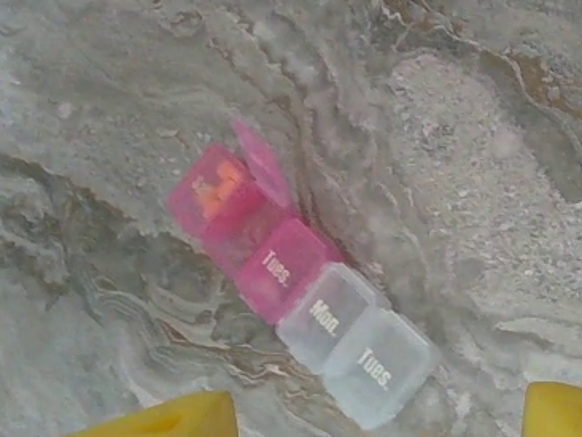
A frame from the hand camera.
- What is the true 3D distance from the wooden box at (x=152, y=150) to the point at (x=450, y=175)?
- I can't tell, because I don't see any wooden box.
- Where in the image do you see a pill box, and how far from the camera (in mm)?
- (x=304, y=280), 257 mm
